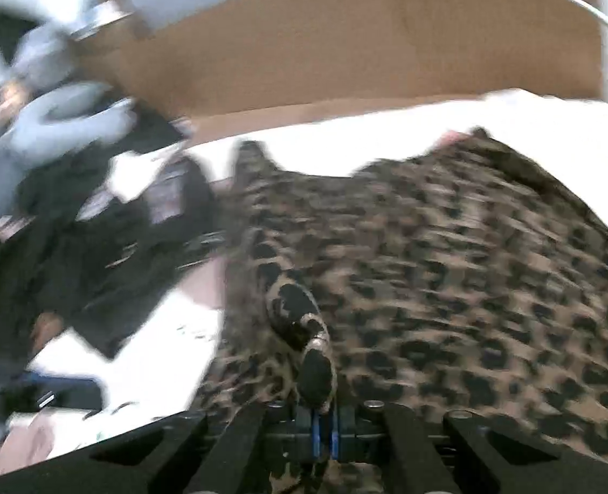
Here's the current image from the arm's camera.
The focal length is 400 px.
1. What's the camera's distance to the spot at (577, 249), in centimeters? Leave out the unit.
24.8
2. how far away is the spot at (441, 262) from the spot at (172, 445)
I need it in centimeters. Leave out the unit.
26.2
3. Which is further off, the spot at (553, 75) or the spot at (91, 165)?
spot at (91, 165)
